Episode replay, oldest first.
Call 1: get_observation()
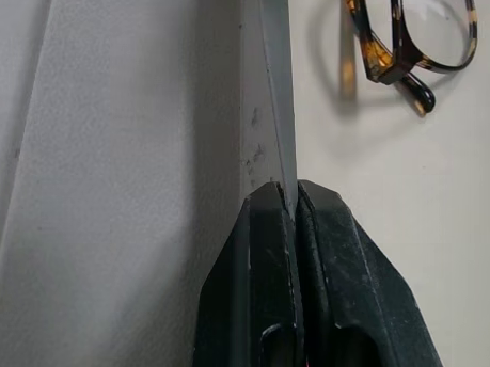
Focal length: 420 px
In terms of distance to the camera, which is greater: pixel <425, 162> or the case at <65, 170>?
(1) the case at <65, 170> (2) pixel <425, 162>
2
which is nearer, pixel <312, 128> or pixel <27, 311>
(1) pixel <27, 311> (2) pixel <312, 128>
1
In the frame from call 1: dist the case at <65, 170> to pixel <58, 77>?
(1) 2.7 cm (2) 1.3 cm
1
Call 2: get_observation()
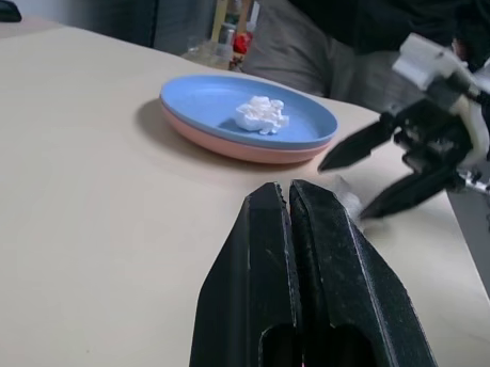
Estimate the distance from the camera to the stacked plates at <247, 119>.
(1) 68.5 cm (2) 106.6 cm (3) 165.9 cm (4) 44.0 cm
4
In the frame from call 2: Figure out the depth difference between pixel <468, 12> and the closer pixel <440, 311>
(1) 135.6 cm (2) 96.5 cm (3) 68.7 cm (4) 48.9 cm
4
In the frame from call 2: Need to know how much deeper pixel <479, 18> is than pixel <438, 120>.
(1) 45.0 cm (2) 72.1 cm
1
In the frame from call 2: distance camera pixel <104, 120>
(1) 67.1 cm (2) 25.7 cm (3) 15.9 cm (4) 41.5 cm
4
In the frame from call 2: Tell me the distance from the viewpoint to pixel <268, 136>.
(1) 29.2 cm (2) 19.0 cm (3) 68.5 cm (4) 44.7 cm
4
